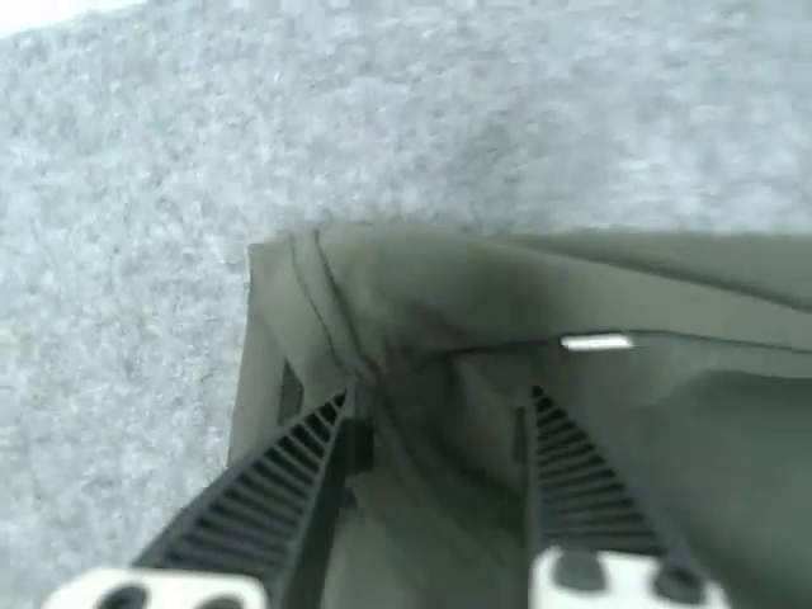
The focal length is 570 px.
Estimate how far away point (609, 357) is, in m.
0.150
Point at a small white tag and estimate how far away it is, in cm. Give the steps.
Position in the image: (598, 341)
Endpoints: (561, 344), (632, 341)
Size in the image = √((632 − 561)² + (344 − 341)²) = 71 px
Physical size ≈ 1.8 cm
Depth = focal length × physical size ÷ size in the image = 570 × 1.8 ÷ 71 = 14.5 cm
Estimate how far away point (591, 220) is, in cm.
17.3
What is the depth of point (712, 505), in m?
0.137
